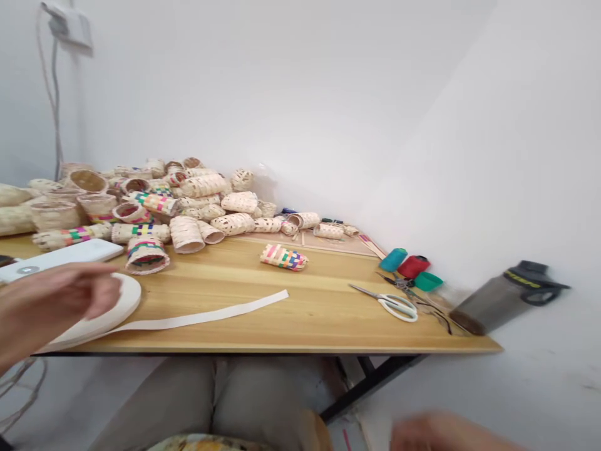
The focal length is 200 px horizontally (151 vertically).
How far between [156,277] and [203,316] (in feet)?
0.52

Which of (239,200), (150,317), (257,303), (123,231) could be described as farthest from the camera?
(239,200)

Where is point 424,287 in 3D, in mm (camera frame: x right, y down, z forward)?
(366, 246, 613)

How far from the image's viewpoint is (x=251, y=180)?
2.636 feet

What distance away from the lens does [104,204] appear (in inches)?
16.06

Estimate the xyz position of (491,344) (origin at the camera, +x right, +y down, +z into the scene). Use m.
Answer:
(0.427, 0.354, 0.472)

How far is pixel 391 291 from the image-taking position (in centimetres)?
55.1

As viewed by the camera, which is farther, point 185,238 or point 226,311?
point 185,238

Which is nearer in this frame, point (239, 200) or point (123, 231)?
point (123, 231)

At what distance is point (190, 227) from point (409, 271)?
0.68 m

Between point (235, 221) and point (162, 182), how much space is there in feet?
0.84

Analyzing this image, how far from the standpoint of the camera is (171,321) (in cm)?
28.0

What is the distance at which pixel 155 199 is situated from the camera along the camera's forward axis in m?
0.47

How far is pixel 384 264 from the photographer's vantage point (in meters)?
0.69

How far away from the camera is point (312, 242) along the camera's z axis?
733mm

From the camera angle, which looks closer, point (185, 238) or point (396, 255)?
point (185, 238)

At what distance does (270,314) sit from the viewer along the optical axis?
35.6 cm

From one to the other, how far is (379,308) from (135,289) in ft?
1.62

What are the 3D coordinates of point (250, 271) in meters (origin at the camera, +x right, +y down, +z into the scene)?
(-0.123, 0.149, 0.472)

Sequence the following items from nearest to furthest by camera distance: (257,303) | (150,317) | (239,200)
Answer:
(150,317) → (257,303) → (239,200)

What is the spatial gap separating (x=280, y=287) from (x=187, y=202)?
41.7 cm

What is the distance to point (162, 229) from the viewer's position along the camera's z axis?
45.9cm

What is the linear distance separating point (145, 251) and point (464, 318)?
0.74 m
